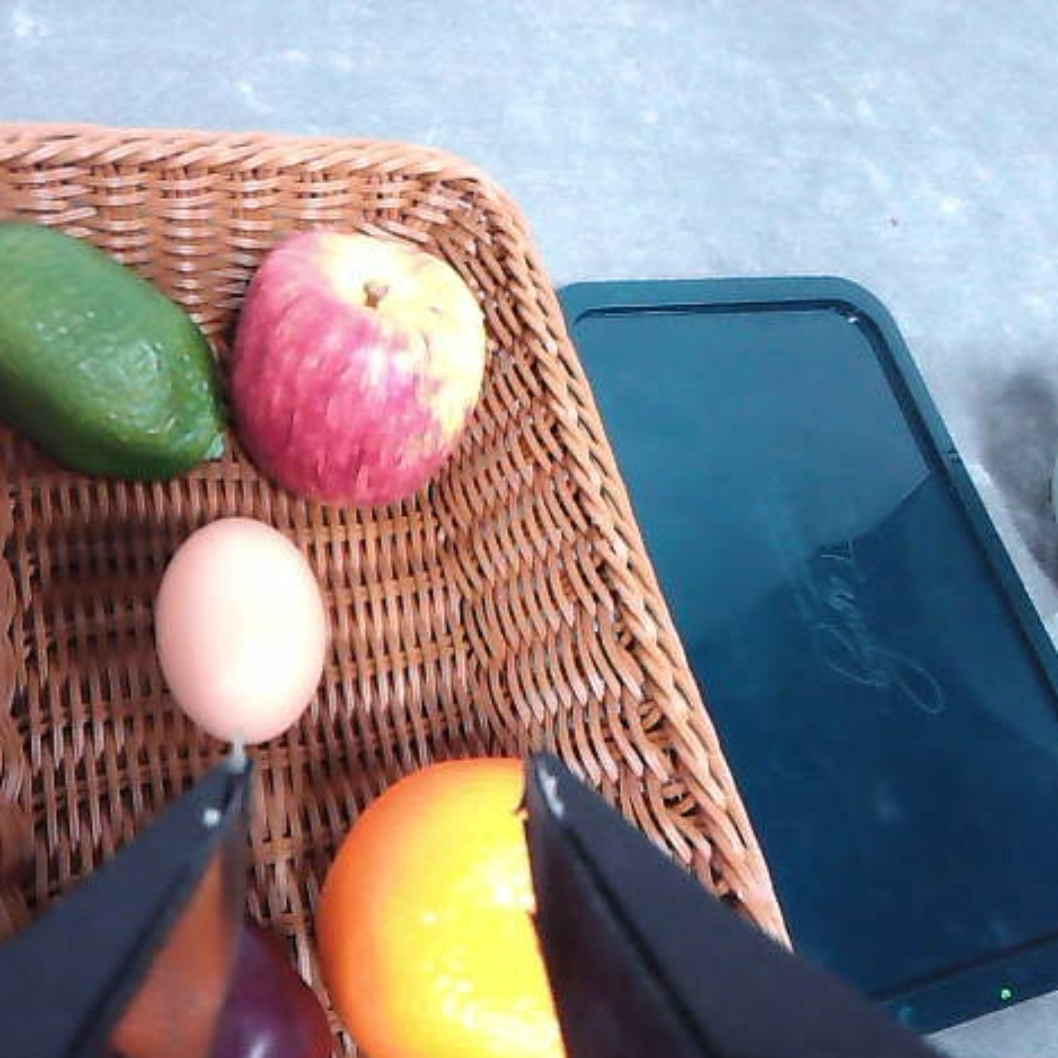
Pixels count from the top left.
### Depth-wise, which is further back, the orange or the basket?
basket

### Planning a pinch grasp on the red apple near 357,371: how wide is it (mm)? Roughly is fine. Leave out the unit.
67

